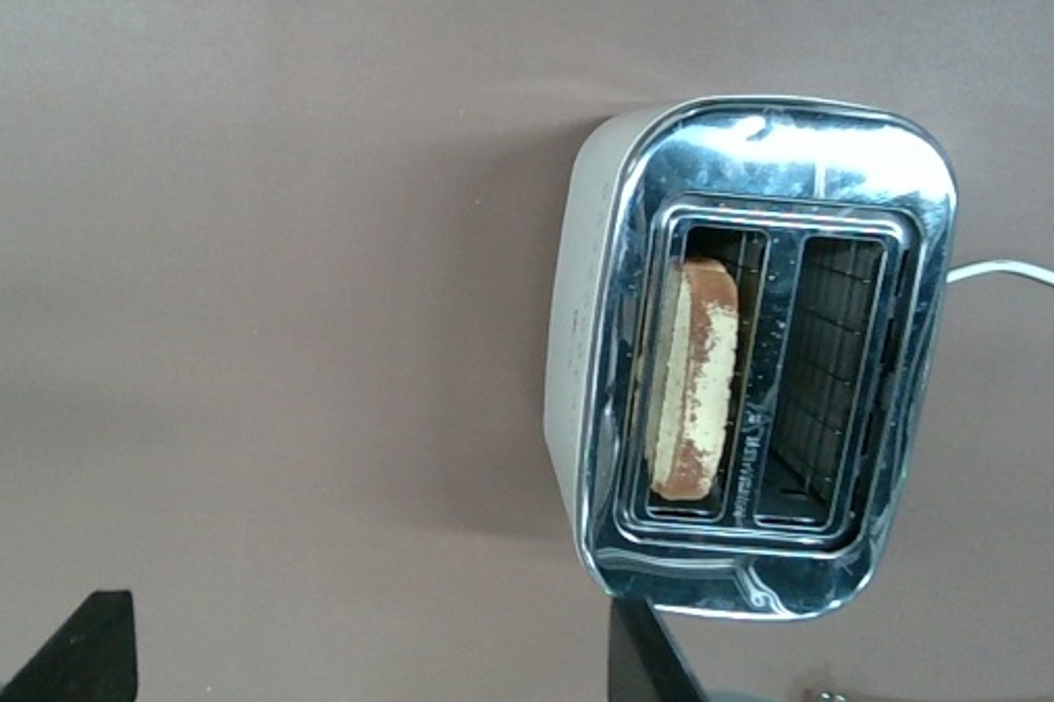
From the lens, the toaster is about 34.5 cm away.
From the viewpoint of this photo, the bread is 32.4 cm away.
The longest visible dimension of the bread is 10.3 cm.
